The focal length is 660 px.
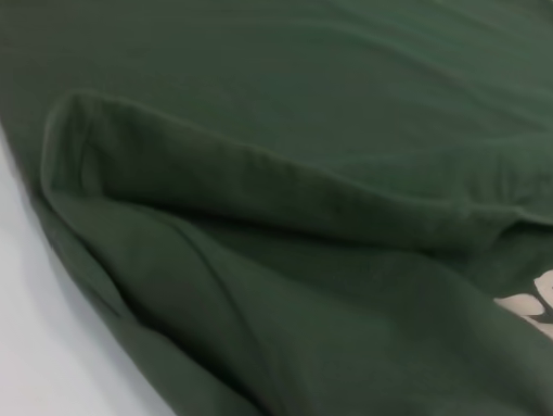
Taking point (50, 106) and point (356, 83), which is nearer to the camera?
point (50, 106)

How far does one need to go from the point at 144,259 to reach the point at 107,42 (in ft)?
0.571

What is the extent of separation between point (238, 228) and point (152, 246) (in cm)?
4.6

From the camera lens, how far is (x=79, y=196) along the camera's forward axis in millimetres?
268

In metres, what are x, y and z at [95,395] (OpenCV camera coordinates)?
(-0.058, 0.060, 0.213)

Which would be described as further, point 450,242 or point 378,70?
point 378,70

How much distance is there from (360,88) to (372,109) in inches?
0.84

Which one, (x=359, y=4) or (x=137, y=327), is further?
(x=359, y=4)

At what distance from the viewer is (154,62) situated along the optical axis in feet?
1.223

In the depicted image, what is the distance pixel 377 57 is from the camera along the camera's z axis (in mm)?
442

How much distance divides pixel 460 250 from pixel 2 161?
210 mm

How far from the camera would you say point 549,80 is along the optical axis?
0.476 m

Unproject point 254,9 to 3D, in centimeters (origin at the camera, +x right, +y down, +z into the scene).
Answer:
(-1.5, -13.7, 45.4)

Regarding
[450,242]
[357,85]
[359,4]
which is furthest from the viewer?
[359,4]

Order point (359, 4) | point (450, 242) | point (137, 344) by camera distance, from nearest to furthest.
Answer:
point (137, 344), point (450, 242), point (359, 4)

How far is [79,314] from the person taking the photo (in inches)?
9.25

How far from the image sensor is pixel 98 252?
254 mm

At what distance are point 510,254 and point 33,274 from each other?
218 mm

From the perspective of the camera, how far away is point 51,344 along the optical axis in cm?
22.3

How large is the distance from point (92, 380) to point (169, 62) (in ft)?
0.697

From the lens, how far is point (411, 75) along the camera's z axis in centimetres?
43.4

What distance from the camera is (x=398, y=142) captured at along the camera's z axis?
0.371 metres

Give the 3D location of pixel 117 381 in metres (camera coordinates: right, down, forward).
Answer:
(-0.053, 0.058, 0.219)
